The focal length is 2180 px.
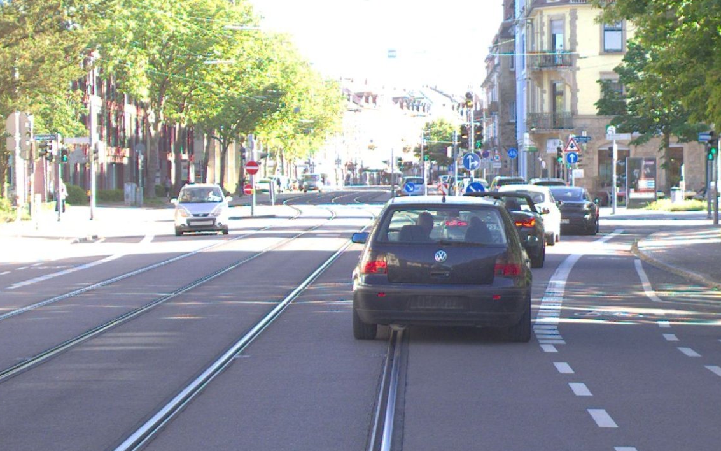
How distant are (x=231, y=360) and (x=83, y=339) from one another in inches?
115

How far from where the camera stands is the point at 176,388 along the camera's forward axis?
53.3ft

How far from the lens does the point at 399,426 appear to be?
13.9 metres

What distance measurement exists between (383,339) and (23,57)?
4837cm

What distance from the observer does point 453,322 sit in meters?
19.9

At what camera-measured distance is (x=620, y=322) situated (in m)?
23.7

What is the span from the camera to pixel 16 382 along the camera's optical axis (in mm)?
17011

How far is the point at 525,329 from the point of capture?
1998 centimetres

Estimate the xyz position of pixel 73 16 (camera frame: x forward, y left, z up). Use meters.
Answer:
(68.16, 8.91, 6.45)

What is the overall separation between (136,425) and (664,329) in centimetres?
1016

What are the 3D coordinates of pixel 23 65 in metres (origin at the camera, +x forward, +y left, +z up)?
(67.32, 10.32, 4.88)

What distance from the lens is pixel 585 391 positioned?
16.0 m

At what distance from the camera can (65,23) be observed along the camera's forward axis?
68144 millimetres

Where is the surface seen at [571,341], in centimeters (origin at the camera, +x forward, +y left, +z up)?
(2098, -204, -111)

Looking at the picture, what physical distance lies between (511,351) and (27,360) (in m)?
4.30

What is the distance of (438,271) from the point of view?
65.3 ft
